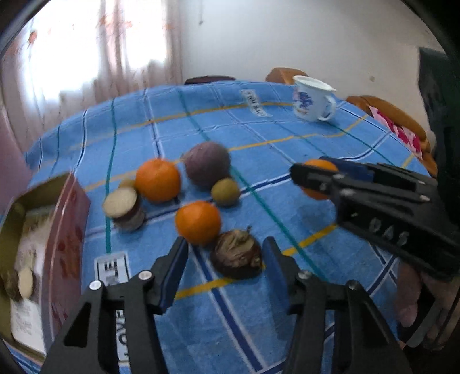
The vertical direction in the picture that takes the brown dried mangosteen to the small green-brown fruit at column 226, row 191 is up.
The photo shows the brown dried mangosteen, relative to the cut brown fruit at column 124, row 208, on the right.
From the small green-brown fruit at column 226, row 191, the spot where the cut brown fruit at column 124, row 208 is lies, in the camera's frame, 9cm left, 2cm down and 3cm back.
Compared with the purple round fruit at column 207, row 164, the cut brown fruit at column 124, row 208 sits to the left in the photo.
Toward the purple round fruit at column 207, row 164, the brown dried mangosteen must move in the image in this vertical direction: up.
